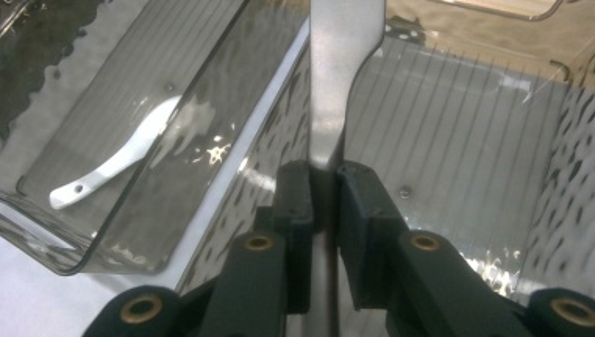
Depth of pixel (411,181) minus depth of pixel (331,259)?
~130mm
Depth of pixel (552,75) minus depth of the table knife at (334,96)?
~150mm
Depth of pixel (63,299) minus depth of pixel (559,301)?
~178mm
Depth of pixel (113,225) minus depth of pixel (320,30)?
~85mm
What's the length of the vector from the table knife at (334,96) to pixel (320,30)?
~15mm
